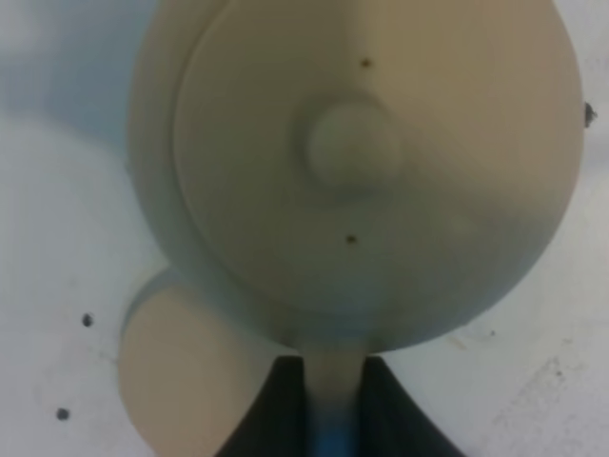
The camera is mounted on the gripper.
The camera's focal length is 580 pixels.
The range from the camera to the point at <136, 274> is 0.241 m.
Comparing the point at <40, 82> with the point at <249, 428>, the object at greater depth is the point at <40, 82>.
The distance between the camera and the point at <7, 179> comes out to 0.238 m.
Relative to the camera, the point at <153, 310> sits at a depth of 0.241 m.
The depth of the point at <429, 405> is 0.231 m.
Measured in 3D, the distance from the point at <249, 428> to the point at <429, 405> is 0.156 m.
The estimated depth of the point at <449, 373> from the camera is 0.224 m.
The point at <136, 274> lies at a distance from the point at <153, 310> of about 0.017 m.
